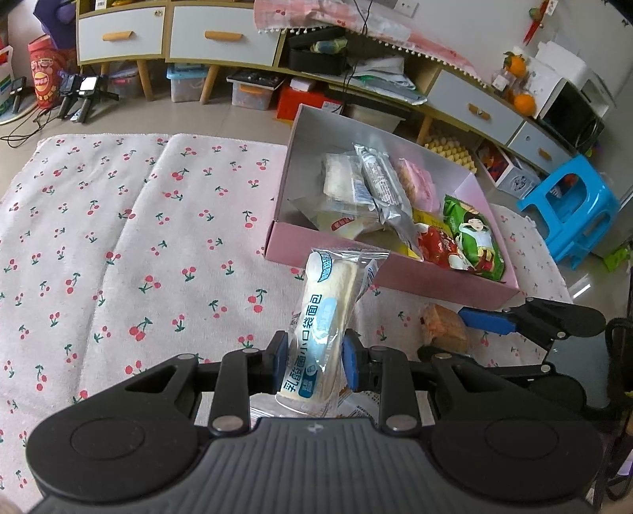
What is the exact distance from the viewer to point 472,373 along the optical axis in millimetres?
79

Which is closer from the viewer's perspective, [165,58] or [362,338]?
[362,338]

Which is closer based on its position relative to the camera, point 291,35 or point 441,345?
point 441,345

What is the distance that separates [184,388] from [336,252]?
0.378 feet

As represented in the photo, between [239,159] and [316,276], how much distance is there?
7.53 inches

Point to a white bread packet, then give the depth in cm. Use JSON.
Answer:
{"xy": [325, 308], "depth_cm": 15.3}

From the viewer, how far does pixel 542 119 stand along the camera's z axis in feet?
2.77

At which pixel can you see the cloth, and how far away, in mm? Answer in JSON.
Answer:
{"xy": [118, 237], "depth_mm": 203}

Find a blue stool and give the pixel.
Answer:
(570, 209)

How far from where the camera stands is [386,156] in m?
0.35

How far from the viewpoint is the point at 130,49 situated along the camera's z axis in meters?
0.64

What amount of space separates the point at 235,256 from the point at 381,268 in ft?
0.38

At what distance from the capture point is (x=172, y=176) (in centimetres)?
25.2

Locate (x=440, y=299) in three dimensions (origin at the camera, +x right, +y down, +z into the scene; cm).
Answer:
(12.0, 3.0, 26.2)

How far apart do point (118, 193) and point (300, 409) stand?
0.794 ft

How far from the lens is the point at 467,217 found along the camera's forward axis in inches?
11.25

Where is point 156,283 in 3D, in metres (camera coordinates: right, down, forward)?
(-0.115, 0.011, 0.193)

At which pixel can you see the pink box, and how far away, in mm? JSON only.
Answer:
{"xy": [395, 276], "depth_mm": 235}

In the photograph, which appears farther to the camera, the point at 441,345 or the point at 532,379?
the point at 441,345

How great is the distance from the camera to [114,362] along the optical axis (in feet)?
0.51

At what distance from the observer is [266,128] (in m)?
0.91
